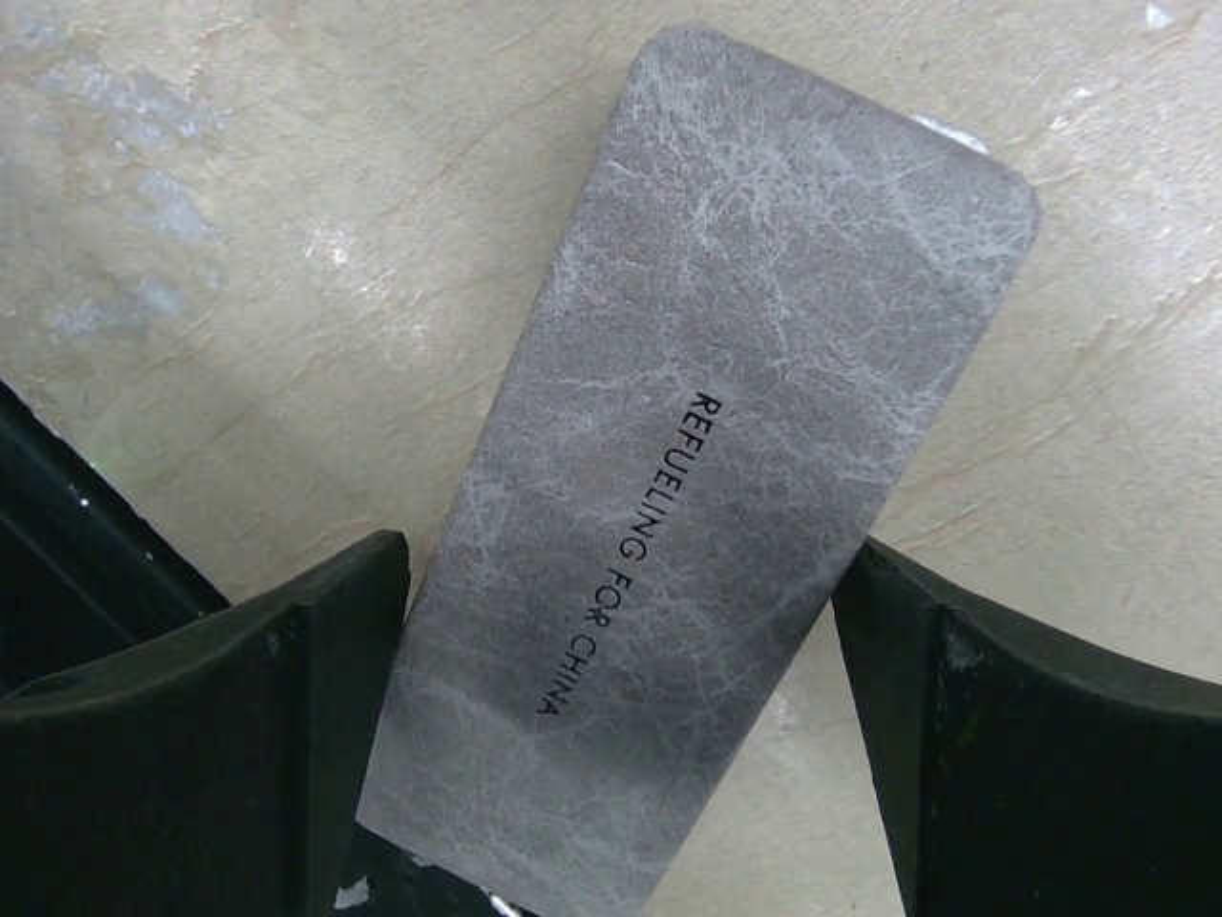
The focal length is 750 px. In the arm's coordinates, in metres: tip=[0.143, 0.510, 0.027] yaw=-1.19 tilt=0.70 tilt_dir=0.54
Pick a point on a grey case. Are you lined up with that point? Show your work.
Grey case: pixel (787, 262)
Where the gripper would land if lowered vertically: (617, 548)
Gap right in the picture ≈ 0.030 m
Gap up in the picture ≈ 0.053 m
Picture right, in the arm's axes = (cos(yaw), sin(yaw)) = (cos(-1.19), sin(-1.19)) = (0.372, -0.928)
Picture up, in the arm's axes = (-sin(yaw), cos(yaw)) = (0.928, 0.372)
Move = gap right · picture right + gap up · picture up = 0.030 · (0.372, -0.928) + 0.053 · (0.928, 0.372) = (0.060, -0.008) m
New position = tip + move = (0.143, 0.510) + (0.060, -0.008) = (0.203, 0.502) m
Distance to move = √(0.060² + (-0.008)²) = 0.061 m
Lined up (within 0.02 m)? 0.061 ≥ 0.02, so no
